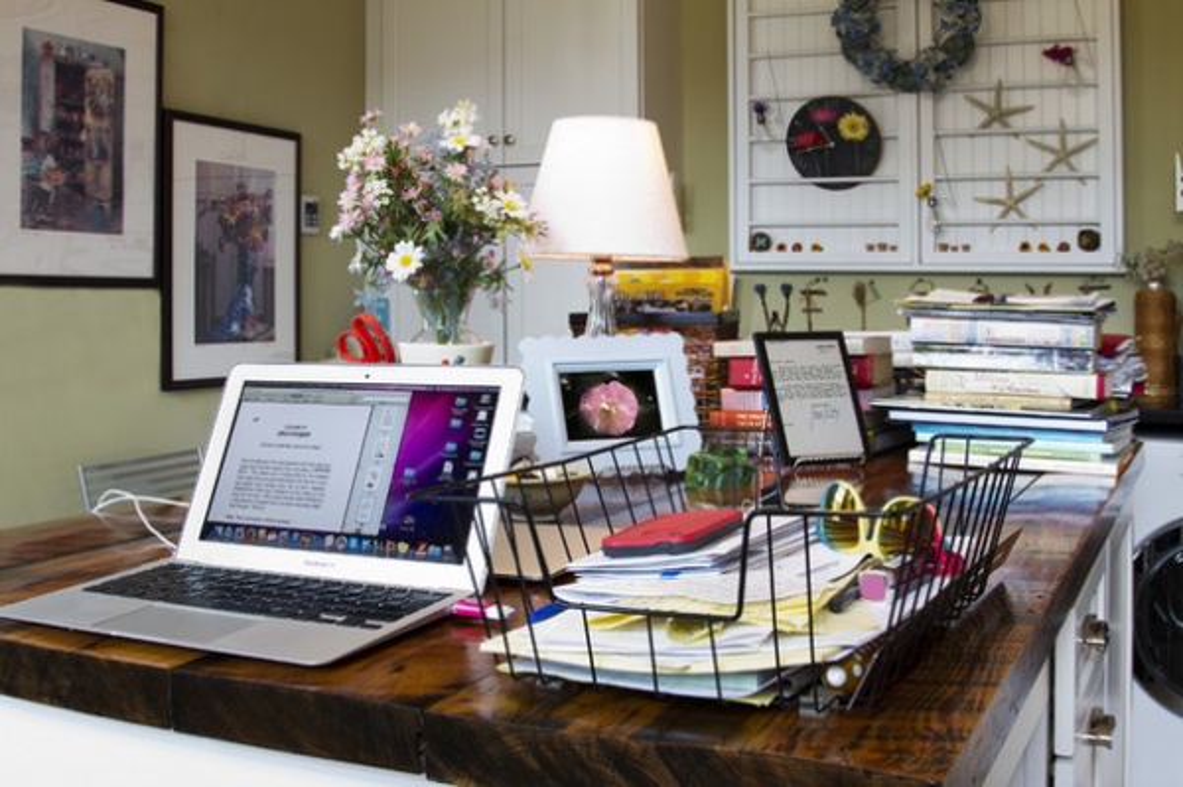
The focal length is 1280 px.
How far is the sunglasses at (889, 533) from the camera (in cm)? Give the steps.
Edges: (816, 526), (963, 559)
Actual size: about 11.7 cm
Size in the image = sqrt((963 - 816)^2 + (559 - 526)^2) = 151 px
Distance = focal length * actual size / size in the image = 1280 * 11.7 / 151 = 99.2 cm
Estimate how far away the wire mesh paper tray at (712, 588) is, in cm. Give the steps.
Edges: (477, 514), (1002, 529)
Actual size: about 35.1 cm
Size in the image = sqrt((1002 - 477)^2 + (529 - 514)^2) = 525 px
Distance = focal length * actual size / size in the image = 1280 * 35.1 / 525 = 85.6 cm
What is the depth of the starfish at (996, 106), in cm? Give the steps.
Edges: (978, 128), (1032, 105)
Actual size: about 20.5 cm
Size in the image = sqrt((1032 - 978)^2 + (128 - 105)^2) = 59 px
Distance = focal length * actual size / size in the image = 1280 * 20.5 / 59 = 444.7 cm
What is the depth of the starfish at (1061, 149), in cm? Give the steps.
Edges: (1024, 140), (1097, 140)
Actual size: about 24.9 cm
Size in the image = 1097 - 1024 = 73 px
Distance = focal length * actual size / size in the image = 1280 * 24.9 / 73 = 436.6 cm
